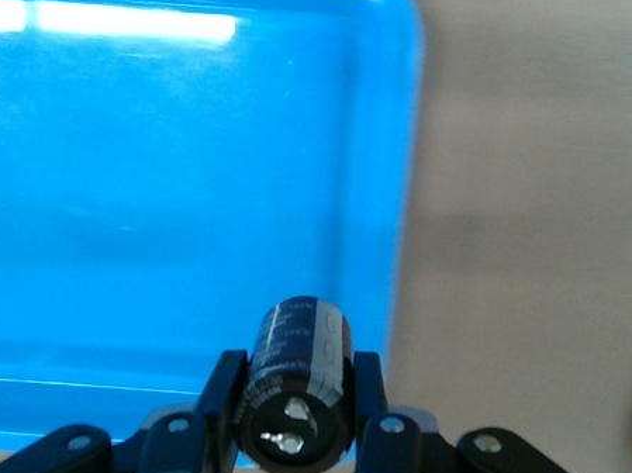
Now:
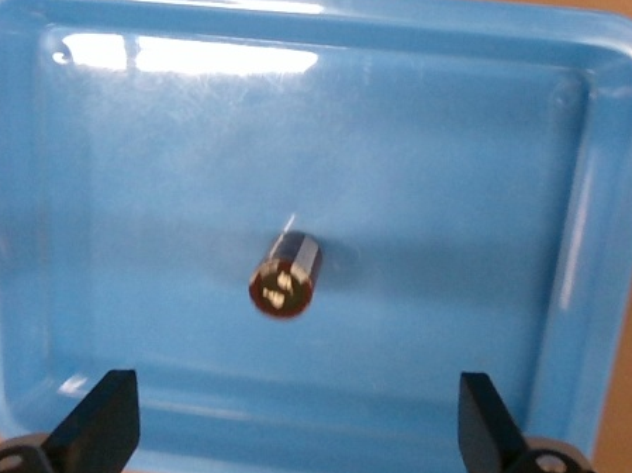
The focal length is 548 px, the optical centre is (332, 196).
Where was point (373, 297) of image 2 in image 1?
[164, 260]
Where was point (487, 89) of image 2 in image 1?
[255, 40]
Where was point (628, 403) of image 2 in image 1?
[429, 353]
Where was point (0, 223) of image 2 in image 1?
out of view
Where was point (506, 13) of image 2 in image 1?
out of view
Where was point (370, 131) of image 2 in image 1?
[139, 88]
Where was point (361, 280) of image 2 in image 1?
[149, 243]
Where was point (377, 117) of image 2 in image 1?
[145, 73]
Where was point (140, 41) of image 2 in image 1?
out of view
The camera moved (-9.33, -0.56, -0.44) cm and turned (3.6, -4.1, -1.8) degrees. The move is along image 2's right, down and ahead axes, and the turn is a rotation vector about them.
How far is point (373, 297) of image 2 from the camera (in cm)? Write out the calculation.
Match in image 1: (164, 260)
Lens distortion: small
With the camera's turn undone = (164, 260) rotated by (-3.6, 4.1, 1.8) degrees = (202, 289)
Shift in x = 202 - 373 = -171 px
Pixels from centre = 202 - 332 = -130 px
Depth = (focal length · move right - pixels from centre · move ahead) / shift = (548 · (-9.33) - (-130) · (-0.44)) / (-171) = (-5112.84 - 57.2) / (-171) = -5170.04 / (-171) = 30.2 cm
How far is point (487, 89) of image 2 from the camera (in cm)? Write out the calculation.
Match in image 1: (255, 40)
Lens distortion: small
With the camera's turn undone = (255, 40) rotated by (-3.6, 4.1, 1.8) degrees = (300, 76)
Shift in x = 300 - 487 = -187 px
Pixels from centre = 300 - 332 = -32 px
Depth = (focal length · move right - pixels from centre · move ahead) / shift = (548 · (-9.33) - (-32) · (-0.44)) / (-187) = (-5112.84 - 14.08) / (-187) = -5126.92 / (-187) = 27.4 cm
